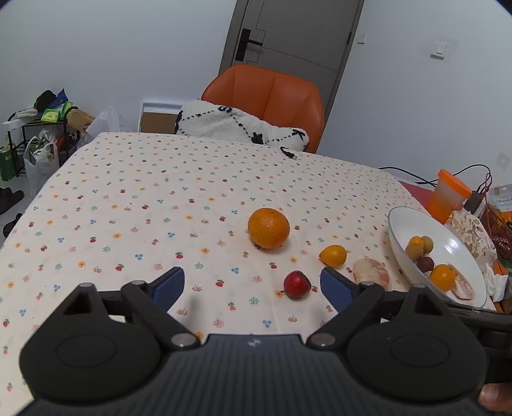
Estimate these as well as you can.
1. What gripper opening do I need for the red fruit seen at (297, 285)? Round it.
1 in
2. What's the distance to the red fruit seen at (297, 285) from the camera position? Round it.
7 in
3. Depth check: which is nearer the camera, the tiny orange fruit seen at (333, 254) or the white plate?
the tiny orange fruit
